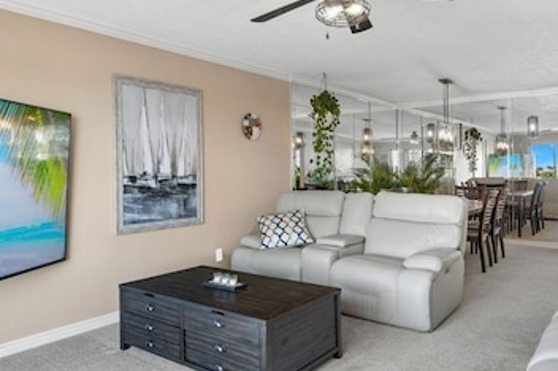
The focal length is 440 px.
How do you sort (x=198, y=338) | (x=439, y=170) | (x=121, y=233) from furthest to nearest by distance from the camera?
(x=439, y=170) → (x=121, y=233) → (x=198, y=338)

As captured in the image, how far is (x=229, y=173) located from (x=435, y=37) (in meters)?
2.52

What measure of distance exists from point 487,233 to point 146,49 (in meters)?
4.53

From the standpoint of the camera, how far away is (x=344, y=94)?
21.9 feet

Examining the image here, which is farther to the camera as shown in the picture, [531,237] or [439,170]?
[531,237]

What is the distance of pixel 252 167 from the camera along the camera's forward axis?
17.1 feet

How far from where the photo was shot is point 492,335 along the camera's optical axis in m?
3.28

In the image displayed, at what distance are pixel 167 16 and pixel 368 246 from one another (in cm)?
266

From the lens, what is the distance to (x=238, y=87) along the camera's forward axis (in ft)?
16.4

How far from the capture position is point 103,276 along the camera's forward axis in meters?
3.76

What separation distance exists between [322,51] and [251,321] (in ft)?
10.1

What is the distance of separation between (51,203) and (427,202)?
3092 millimetres

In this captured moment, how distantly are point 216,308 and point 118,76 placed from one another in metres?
2.29

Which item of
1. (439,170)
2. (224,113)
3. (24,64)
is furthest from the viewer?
(439,170)

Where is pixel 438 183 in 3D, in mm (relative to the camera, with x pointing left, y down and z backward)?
(-2263, -41, -6195)

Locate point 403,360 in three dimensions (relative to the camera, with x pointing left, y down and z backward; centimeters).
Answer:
(-81, 113, -289)

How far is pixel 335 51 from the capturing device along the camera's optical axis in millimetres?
4565

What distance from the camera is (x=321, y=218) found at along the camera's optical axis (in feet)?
15.4

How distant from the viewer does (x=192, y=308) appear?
107 inches

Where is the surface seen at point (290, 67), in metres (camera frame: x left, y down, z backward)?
(-0.15, -1.42, -5.23)

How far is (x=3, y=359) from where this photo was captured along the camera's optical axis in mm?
3093
